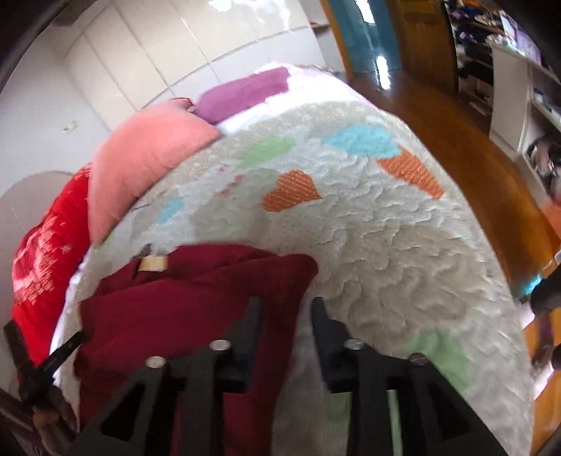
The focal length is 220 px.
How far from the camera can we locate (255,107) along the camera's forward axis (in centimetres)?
45.9

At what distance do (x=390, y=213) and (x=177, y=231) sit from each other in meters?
0.256

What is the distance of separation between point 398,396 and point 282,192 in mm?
203

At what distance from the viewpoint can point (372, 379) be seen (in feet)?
0.188

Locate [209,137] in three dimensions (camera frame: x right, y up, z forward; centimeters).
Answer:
(-15.0, 23.5, 39.5)

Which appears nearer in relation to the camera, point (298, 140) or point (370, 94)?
point (298, 140)

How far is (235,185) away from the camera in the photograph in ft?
0.842

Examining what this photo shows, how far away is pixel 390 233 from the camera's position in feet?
0.510

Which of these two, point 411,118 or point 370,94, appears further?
point 370,94

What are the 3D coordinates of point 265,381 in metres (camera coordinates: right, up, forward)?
(-0.009, -0.078, 0.111)

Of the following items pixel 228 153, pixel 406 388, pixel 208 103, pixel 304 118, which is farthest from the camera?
pixel 208 103

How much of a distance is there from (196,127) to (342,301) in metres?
0.434

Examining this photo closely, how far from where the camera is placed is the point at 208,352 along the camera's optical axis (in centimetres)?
7.0

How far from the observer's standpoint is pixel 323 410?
10.7 cm

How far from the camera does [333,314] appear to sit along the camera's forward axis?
0.462ft

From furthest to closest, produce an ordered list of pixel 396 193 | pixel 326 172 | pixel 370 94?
pixel 370 94 > pixel 326 172 > pixel 396 193

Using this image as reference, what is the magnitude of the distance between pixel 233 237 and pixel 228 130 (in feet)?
1.095

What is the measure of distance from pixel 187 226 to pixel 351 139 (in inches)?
9.38

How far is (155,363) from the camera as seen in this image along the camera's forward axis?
2.42 inches

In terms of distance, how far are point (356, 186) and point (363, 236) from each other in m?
0.059

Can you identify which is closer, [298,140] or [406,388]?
[406,388]

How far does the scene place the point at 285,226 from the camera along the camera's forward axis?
7.79 inches

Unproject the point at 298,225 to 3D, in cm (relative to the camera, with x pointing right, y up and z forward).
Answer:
(1.5, 2.1, 19.3)
